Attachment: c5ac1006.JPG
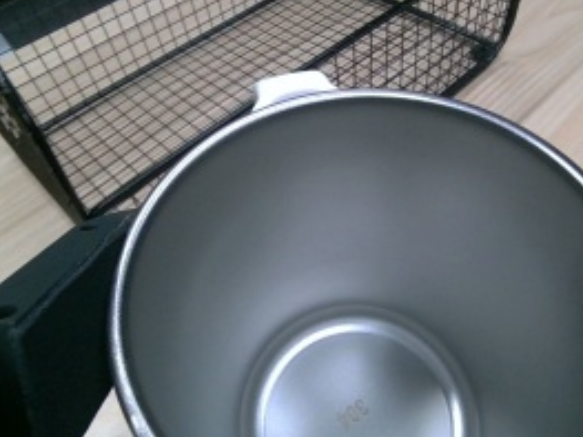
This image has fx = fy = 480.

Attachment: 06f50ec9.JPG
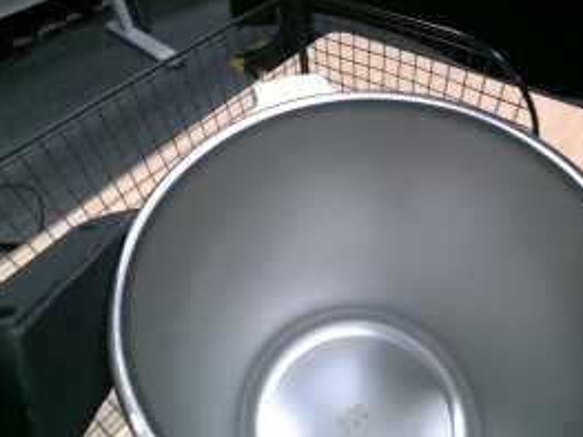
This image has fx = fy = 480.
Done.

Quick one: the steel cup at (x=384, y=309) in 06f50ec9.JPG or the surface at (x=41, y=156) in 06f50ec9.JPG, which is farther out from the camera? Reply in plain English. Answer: It's the surface at (x=41, y=156) in 06f50ec9.JPG.
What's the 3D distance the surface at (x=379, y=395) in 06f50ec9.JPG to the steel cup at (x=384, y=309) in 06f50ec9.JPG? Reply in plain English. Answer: Somewhere around 0.019 m.
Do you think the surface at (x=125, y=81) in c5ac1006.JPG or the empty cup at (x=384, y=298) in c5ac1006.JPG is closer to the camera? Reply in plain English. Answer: Going with the empty cup at (x=384, y=298) in c5ac1006.JPG.
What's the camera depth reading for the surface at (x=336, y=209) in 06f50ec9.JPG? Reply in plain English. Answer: Around 0.105 m.
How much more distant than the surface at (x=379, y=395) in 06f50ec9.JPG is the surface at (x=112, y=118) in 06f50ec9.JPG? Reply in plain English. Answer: 1.488 m behind.
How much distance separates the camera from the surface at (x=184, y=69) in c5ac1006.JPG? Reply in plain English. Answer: Looks like 0.405 m.
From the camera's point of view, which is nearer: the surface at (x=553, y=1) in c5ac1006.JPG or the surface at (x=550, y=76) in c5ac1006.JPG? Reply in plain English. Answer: The nearer one is the surface at (x=550, y=76) in c5ac1006.JPG.
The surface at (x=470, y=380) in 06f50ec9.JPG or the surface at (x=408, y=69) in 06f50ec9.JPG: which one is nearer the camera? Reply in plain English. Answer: The surface at (x=470, y=380) in 06f50ec9.JPG is closer.
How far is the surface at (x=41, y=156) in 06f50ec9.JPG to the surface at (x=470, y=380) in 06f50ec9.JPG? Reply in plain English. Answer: roughly 1.644 m
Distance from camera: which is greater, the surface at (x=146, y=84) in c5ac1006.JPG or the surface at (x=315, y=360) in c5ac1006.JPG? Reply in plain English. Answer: The surface at (x=146, y=84) in c5ac1006.JPG sits farther back.
